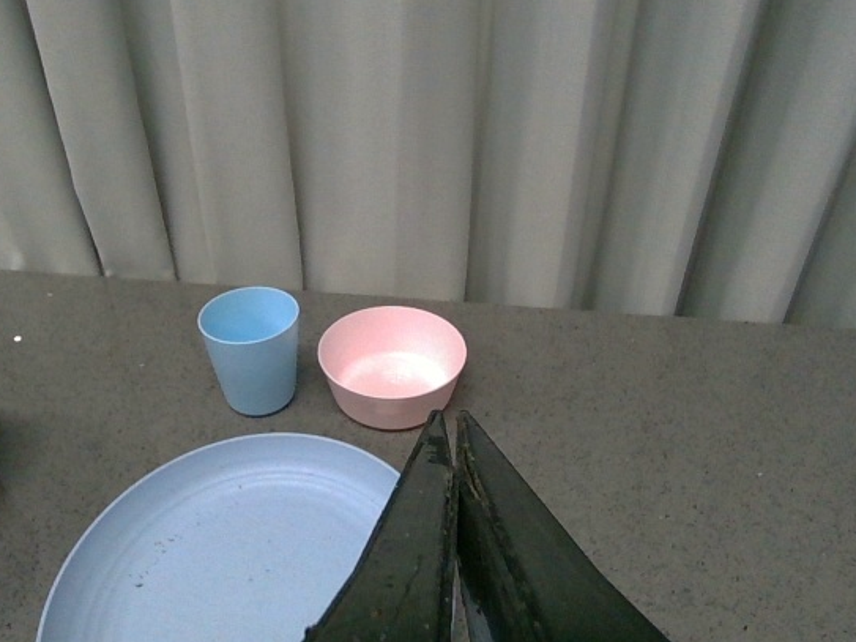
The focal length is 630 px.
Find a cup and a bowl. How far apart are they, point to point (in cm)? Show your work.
Cup: at (246, 324), depth ~ 52.1 cm
Bowl: at (393, 360), depth ~ 55.9 cm
Gap across the image ~ 12.7 cm
Depth gap = 55.9 - 52.1 = 3.8 cm
Total distance = sqrt(gap across the image**2 + depth gap**2) = sqrt(12.7**2 + 3.8**2) = 13.3 cm
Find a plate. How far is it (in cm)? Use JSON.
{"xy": [229, 549], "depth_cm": 39.7}
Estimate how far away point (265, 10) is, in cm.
52.7
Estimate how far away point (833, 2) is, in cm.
48.6
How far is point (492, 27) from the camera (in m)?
0.545
